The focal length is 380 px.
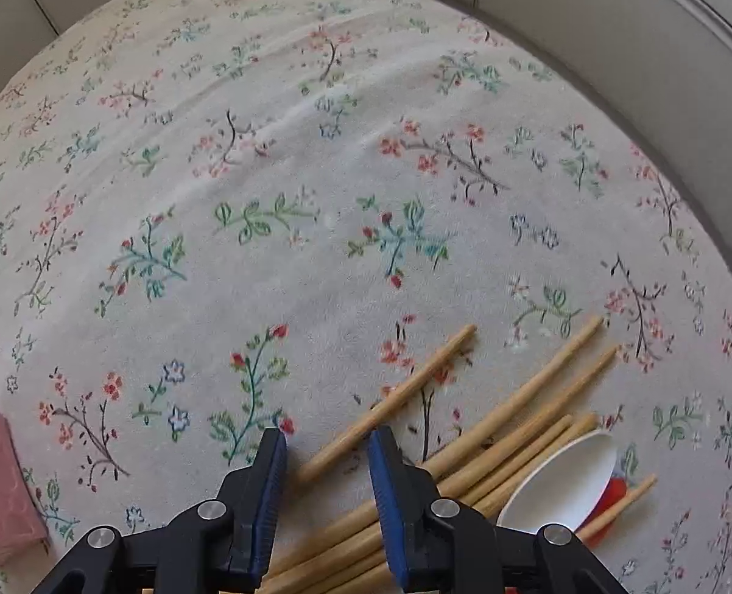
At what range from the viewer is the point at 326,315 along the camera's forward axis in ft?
0.456

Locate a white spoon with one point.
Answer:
[559,481]

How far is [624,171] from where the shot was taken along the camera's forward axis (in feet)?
0.570

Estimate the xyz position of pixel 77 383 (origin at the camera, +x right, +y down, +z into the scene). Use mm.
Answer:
(-125, 34, 125)

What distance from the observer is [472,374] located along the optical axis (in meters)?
0.133

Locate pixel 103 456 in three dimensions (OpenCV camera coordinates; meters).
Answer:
(-0.106, 0.063, 0.115)

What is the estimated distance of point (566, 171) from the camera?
0.169m

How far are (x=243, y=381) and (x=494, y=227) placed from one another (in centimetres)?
12.1

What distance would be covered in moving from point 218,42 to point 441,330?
0.819 ft

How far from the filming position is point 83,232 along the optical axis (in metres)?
0.155

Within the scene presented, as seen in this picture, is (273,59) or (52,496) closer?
(52,496)

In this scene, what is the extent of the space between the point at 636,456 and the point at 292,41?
0.303 meters

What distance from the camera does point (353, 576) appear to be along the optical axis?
10.4 cm

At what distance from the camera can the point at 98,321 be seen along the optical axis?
0.444ft

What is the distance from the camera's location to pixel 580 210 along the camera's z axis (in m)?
0.162

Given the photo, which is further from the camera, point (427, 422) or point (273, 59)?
point (273, 59)

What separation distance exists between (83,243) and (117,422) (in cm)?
9.8

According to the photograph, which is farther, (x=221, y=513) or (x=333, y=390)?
(x=333, y=390)

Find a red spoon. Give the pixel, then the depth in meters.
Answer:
(617, 493), 0.107 meters
